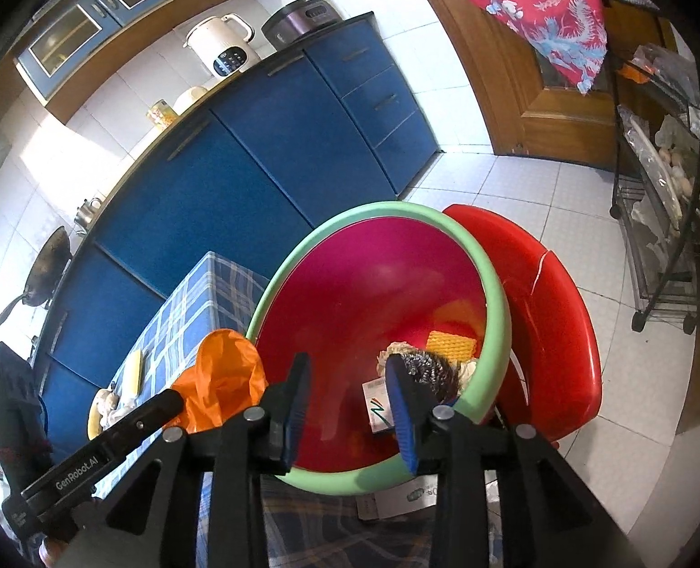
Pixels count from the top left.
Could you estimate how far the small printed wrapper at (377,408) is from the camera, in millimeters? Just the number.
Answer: 346
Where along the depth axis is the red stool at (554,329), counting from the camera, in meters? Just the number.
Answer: 0.18
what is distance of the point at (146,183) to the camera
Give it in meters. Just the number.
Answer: 0.53
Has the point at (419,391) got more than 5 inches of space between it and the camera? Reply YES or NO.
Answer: NO
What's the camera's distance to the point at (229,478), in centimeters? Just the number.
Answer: 5
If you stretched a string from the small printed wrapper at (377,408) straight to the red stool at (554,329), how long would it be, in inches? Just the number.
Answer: 10
